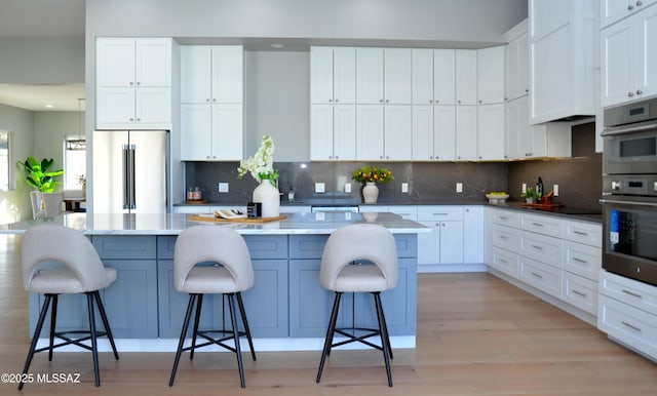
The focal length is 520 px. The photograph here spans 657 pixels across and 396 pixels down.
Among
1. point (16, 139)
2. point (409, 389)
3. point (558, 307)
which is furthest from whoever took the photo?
point (16, 139)

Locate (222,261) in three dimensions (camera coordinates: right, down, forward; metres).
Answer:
(-0.58, 0.34, 2.79)

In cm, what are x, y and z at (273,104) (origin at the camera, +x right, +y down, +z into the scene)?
(-68, -117, 641)

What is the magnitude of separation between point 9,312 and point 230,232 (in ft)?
9.10

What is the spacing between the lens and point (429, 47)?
6.05m

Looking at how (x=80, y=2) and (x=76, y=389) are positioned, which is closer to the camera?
(x=76, y=389)

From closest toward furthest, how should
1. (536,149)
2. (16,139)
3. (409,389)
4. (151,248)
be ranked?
(409,389) → (151,248) → (536,149) → (16,139)

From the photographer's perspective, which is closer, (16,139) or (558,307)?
(558,307)

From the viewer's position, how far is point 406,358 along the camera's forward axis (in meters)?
3.28

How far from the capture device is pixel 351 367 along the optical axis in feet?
10.3

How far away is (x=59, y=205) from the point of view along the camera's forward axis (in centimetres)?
962

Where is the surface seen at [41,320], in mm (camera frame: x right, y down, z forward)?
(-1626, 695, 2920)

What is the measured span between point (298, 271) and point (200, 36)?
337cm

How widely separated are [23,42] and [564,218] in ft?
24.1

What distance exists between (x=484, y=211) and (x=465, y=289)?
117 cm

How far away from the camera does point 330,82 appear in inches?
236

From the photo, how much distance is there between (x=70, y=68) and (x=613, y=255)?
7.14 meters

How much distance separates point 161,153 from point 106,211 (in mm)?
859

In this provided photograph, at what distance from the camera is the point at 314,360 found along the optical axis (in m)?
3.24

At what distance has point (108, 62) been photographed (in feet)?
18.3

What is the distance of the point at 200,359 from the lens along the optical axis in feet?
10.7

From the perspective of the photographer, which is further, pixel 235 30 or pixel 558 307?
pixel 235 30

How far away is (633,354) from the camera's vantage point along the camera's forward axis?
333 cm
